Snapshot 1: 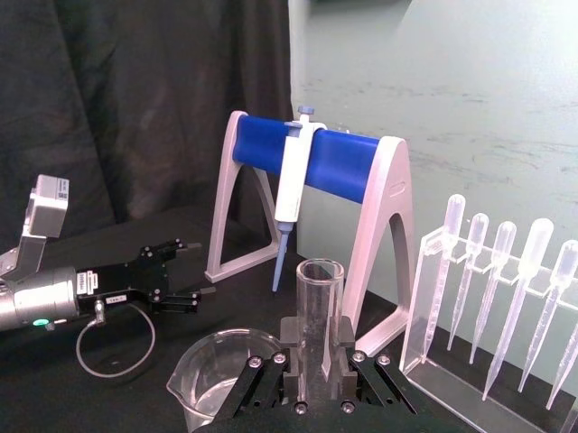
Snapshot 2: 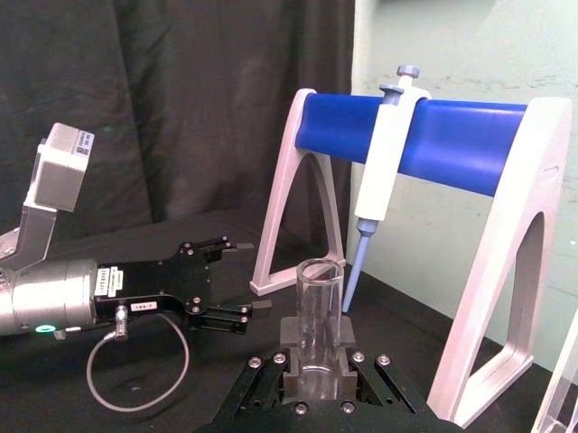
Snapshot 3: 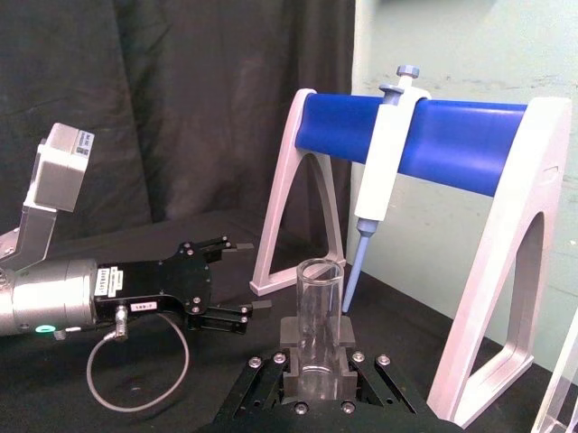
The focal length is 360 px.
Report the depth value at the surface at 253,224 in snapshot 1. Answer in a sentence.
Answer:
The depth of the surface at 253,224 in snapshot 1 is 106.3 cm.
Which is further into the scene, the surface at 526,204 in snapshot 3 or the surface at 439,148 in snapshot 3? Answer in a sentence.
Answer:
In terms of distance to the camera, between the surface at 526,204 in snapshot 3 and the surface at 439,148 in snapshot 3 the larger belongs to the surface at 439,148 in snapshot 3.
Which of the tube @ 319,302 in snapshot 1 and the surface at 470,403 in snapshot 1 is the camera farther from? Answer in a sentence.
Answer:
As for the tube @ 319,302 in snapshot 1 and the surface at 470,403 in snapshot 1, the farther away is the surface at 470,403 in snapshot 1.
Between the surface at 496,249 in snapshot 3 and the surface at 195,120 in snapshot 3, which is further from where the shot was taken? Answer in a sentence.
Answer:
Of the surface at 195,120 in snapshot 3 and the surface at 496,249 in snapshot 3, the one sitting further away is the surface at 195,120 in snapshot 3.
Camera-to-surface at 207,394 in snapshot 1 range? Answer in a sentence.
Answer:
The range from the camera to the surface at 207,394 in snapshot 1 is 32.6 cm.
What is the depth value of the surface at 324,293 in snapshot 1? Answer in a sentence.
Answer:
The surface at 324,293 in snapshot 1 has a depth from the camera of 13.4 cm.
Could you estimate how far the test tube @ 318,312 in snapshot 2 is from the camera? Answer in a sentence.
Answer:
Relative to the camera, the test tube @ 318,312 in snapshot 2 sits at a depth of 13.8 cm.
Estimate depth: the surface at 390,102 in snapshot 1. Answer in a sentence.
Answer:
In camera coordinates, the surface at 390,102 in snapshot 1 has a depth of 76.4 cm.
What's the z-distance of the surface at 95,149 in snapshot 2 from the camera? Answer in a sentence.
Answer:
The depth of the surface at 95,149 in snapshot 2 is 62.5 cm.
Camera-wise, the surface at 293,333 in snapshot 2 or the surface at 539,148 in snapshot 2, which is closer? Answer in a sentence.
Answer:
Of the surface at 293,333 in snapshot 2 and the surface at 539,148 in snapshot 2, the lower depth value goes to the surface at 293,333 in snapshot 2.
